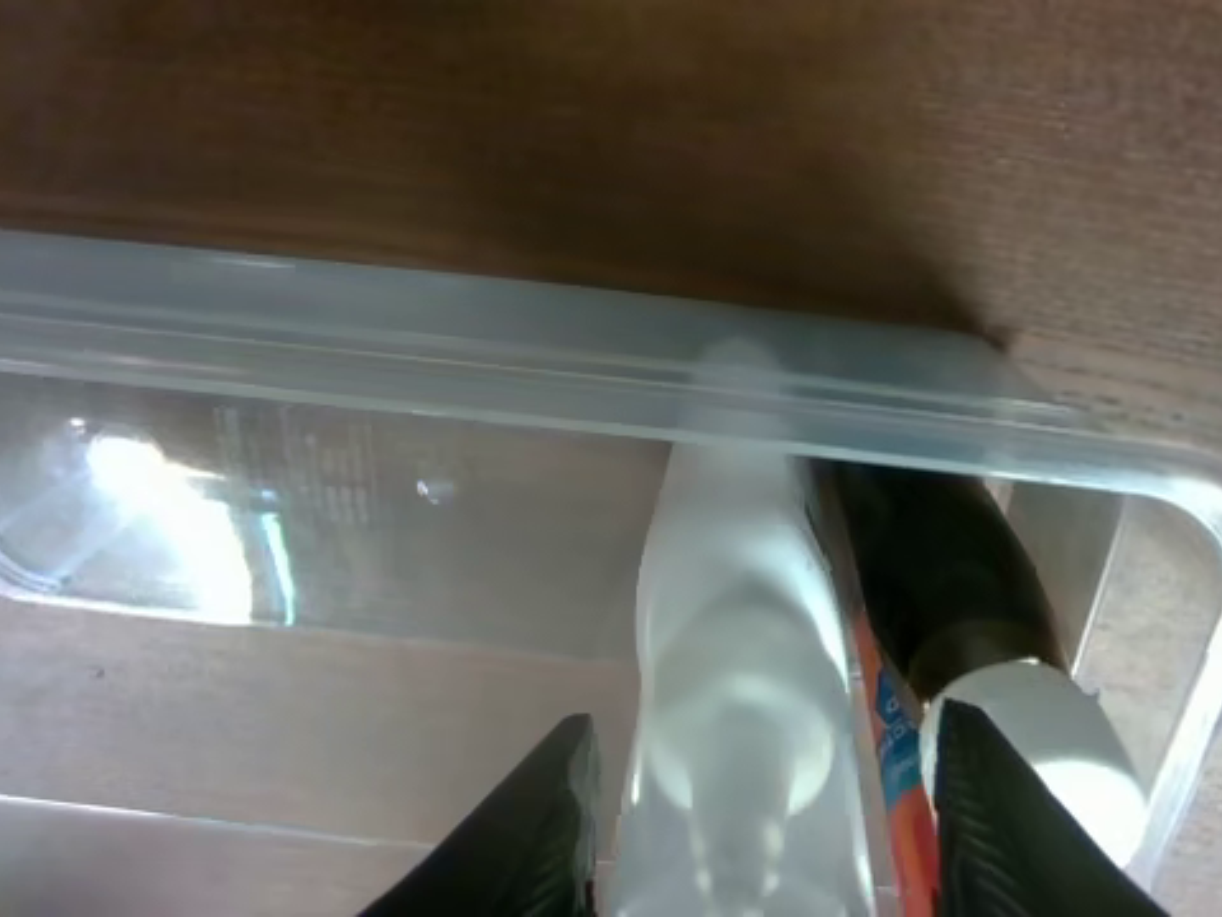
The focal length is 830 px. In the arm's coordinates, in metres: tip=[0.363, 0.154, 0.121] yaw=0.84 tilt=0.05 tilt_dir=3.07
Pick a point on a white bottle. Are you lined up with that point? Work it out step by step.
White bottle: pixel (737, 668)
Where the gripper would land: (738, 687)
Gap right in the picture ≈ 0.001 m
Gap up in the picture ≈ 0.001 m
Picture right, in the arm's axes = (cos(yaw), sin(yaw)) = (cos(0.84), sin(0.84)) = (0.667, 0.745)
Picture up, in the arm's axes = (-sin(yaw), cos(yaw)) = (-0.745, 0.667)
Move = gap right × picture right + gap up × picture up = 0.001 × (0.667, 0.745) + 0.001 × (-0.745, 0.667) = (0.000, 0.001) m
Goal = tip + move = (0.363, 0.154) + (0.000, 0.001) = (0.363, 0.155) m
Distance to move = √(0.000² + 0.001²) = 0.001 m
Lined up (within 0.02 m)? 0.001 < 0.02, so yes
